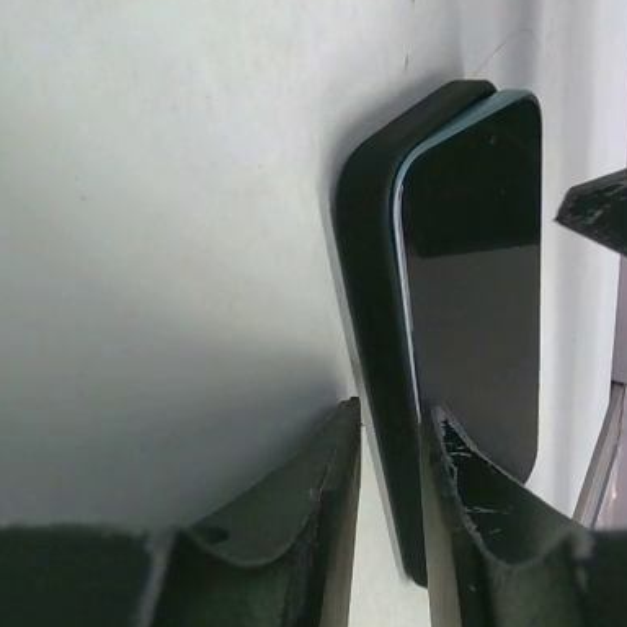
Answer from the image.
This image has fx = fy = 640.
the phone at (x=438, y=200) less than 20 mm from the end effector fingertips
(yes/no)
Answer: no
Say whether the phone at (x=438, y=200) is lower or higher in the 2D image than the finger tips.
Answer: higher
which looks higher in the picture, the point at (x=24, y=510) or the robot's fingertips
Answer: the robot's fingertips
